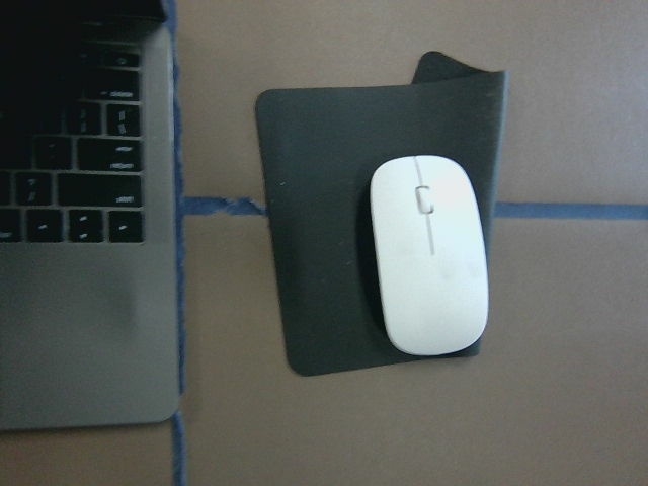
<question>What depth would a depth sensor at the camera report for pixel [528, 160] in cm?</question>
<answer>Depth: 29 centimetres.</answer>
<question>How much more distant than pixel [212, 110] is pixel [561, 128] in cm?</question>
<answer>Around 4 centimetres deeper.</answer>
<question>Pixel [324, 20] — depth in cm?</question>
<answer>Somewhere near 27 centimetres.</answer>
<question>Find the distance between pixel [188, 399] and the camera. Report lengths in cm.</question>
<answer>I'd estimate 25 centimetres.</answer>
<question>distance pixel [359, 337] and pixel [324, 20]
Report lengths in cm.</question>
<answer>18 centimetres</answer>
<question>Is pixel [362, 234] out past 10 centimetres from the camera?</question>
<answer>yes</answer>
<question>From this vantage point, how far off is pixel [359, 337] in cm?</question>
<answer>It's about 26 centimetres away.</answer>
